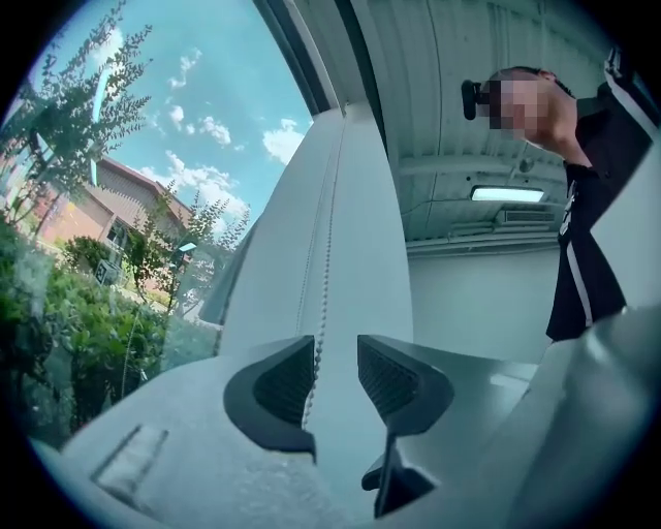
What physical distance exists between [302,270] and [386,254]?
14.4 centimetres

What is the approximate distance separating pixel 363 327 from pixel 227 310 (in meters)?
0.27

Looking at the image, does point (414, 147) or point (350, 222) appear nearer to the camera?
point (350, 222)

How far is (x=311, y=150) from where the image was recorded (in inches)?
20.46

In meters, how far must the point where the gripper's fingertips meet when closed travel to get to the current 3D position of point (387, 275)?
0.14

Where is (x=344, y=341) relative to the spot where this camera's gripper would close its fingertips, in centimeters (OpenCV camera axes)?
(1.0, 5.6, 8.6)

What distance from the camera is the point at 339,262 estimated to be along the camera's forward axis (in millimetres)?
256

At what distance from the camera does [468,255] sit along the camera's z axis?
215.8 centimetres

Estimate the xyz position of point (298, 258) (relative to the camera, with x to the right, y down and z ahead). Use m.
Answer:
(-0.060, -0.003, 0.281)

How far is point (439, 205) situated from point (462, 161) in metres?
0.74

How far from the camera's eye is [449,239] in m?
1.97

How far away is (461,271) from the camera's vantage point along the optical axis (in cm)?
214.0

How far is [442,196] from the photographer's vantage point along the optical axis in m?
1.73

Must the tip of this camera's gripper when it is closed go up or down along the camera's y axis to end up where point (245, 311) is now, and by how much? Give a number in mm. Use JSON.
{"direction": "down", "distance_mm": 44}

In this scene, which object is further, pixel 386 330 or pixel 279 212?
pixel 279 212

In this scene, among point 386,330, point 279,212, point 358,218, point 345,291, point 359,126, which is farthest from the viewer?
point 359,126

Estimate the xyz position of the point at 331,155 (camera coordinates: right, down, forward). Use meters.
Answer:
(-0.001, -0.339, 0.448)

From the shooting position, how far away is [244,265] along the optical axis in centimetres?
32.6

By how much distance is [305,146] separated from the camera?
566mm

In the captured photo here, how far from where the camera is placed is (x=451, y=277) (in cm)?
217.5

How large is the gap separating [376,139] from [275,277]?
20.78 inches

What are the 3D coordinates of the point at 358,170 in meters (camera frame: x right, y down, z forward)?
(0.070, -0.229, 0.363)

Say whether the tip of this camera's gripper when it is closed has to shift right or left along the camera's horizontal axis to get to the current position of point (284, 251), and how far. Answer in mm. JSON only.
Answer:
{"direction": "left", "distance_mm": 102}

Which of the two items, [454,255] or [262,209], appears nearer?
[262,209]

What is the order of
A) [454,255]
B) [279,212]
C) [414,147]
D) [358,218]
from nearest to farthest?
1. [358,218]
2. [279,212]
3. [414,147]
4. [454,255]

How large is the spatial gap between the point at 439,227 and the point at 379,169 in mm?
2506

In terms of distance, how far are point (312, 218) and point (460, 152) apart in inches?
77.48
